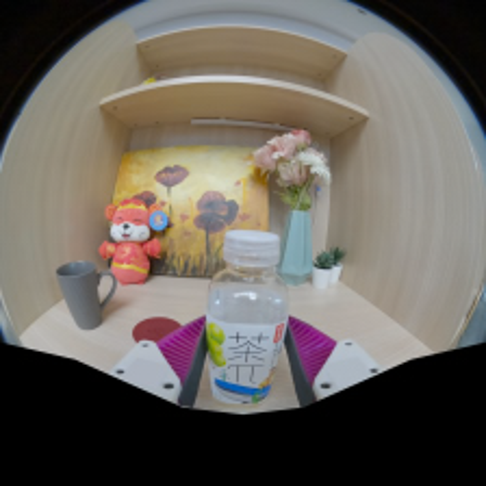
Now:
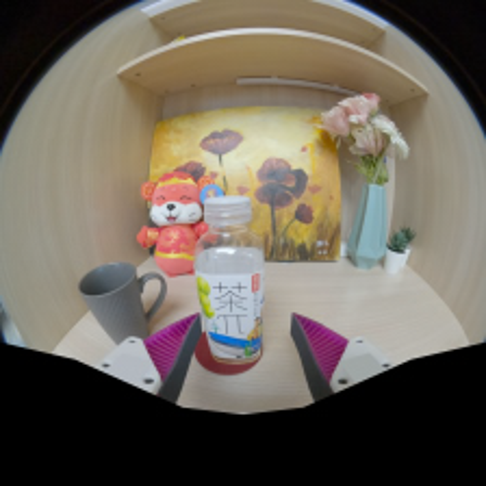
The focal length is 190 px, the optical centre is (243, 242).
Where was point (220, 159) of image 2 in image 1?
[168, 190]
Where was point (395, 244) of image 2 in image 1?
[321, 262]
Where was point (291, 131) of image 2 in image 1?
[229, 168]
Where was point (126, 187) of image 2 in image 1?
[94, 207]
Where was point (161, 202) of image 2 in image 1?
[119, 222]
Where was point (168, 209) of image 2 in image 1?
[123, 228]
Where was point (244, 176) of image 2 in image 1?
[186, 206]
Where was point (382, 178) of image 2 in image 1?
[305, 205]
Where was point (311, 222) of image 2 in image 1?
hidden
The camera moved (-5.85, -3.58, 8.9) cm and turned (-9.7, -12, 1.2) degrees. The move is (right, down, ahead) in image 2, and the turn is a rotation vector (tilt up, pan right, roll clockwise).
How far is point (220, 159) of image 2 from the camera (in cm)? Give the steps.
Same point in image 1: (168, 190)
Lens distortion: too large to triangulate
Estimated depth ≈ 42.9 cm
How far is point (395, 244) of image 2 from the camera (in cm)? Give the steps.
Same point in image 1: (321, 262)
Lens distortion: too large to triangulate
Estimated depth ≈ 34.6 cm
